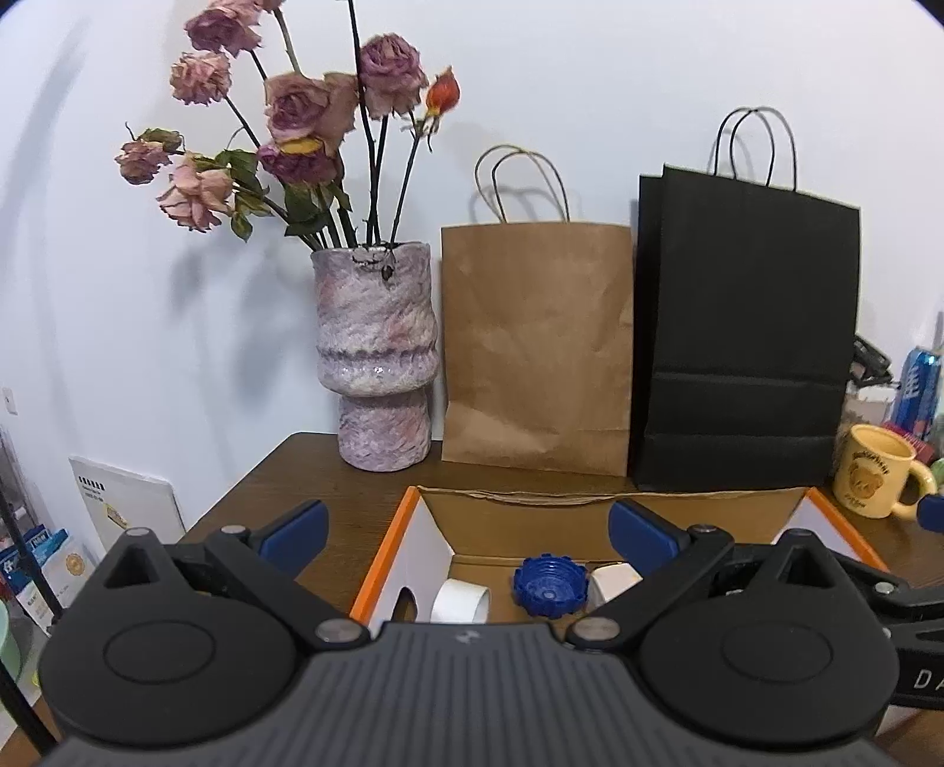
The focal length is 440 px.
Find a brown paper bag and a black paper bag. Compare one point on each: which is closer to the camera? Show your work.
Brown paper bag: pixel (536, 299), depth ≈ 43.7 cm
Black paper bag: pixel (745, 272), depth ≈ 35.0 cm
Depths: 35.0 < 43.7
Closer: black paper bag
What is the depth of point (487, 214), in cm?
47.1
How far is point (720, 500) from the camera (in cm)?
28.8
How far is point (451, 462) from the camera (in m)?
0.492
